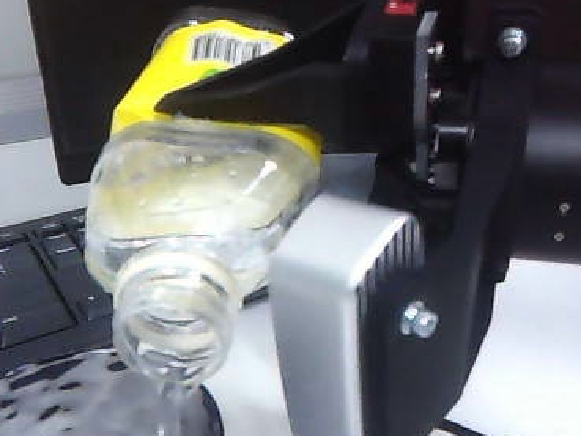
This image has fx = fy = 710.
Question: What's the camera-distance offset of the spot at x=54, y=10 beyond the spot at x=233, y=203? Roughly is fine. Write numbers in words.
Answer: fourteen centimetres

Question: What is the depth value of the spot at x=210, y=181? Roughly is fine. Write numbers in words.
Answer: nineteen centimetres

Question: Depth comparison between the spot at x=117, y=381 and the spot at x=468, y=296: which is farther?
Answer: the spot at x=117, y=381

